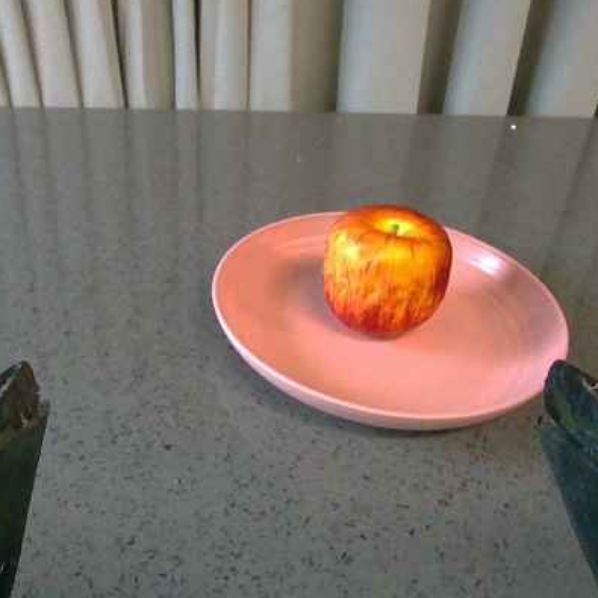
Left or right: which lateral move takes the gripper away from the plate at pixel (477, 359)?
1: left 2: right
1
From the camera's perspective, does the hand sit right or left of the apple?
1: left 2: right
1
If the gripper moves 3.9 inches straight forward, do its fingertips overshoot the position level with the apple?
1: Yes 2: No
2
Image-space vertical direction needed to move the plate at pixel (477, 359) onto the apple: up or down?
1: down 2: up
2
